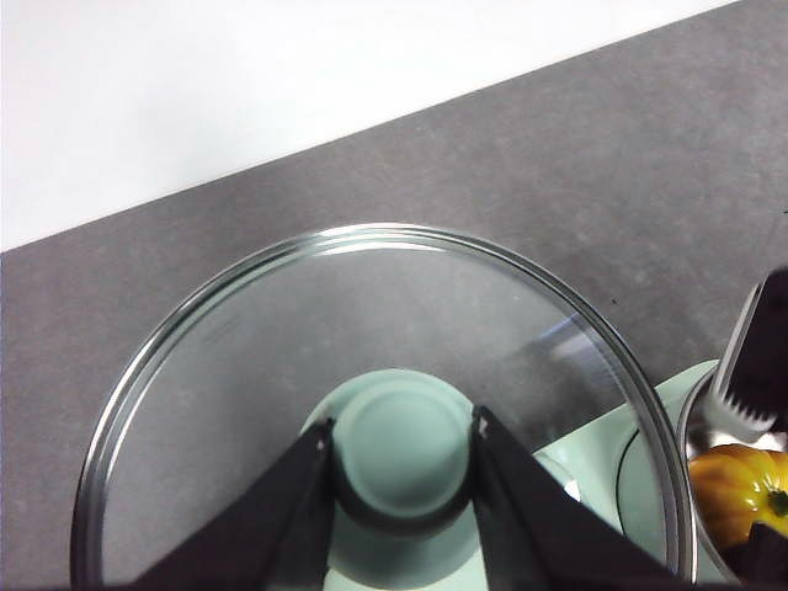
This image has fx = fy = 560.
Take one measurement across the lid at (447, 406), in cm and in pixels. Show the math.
True span ≈ 15.5 cm
Edge pixels: (107, 404), (661, 408)
Span in pixels = √((661 - 107)² + (408 - 404)²) = 554 px
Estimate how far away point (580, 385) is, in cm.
45.4
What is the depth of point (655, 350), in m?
0.47
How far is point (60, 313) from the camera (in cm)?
47.5
